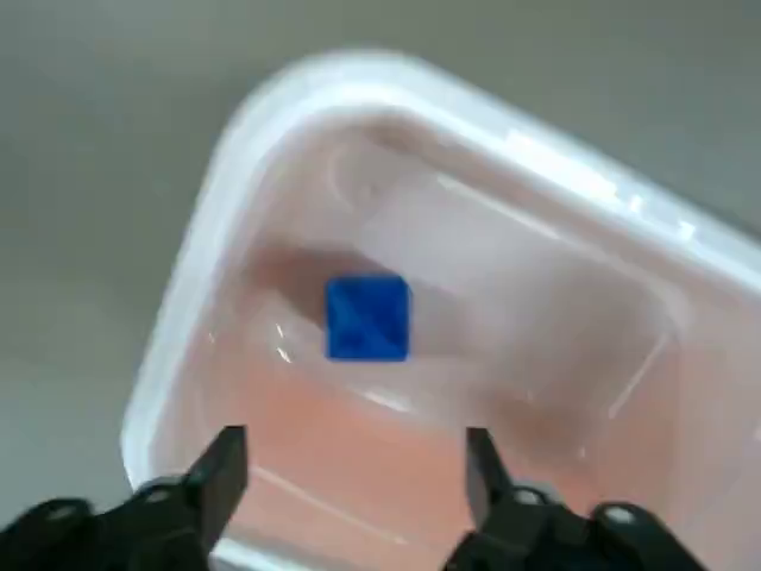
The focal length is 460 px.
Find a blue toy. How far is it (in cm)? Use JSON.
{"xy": [368, 318], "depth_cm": 30.8}
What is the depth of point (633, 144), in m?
0.304
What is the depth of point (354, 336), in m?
0.311
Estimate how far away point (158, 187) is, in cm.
30.9
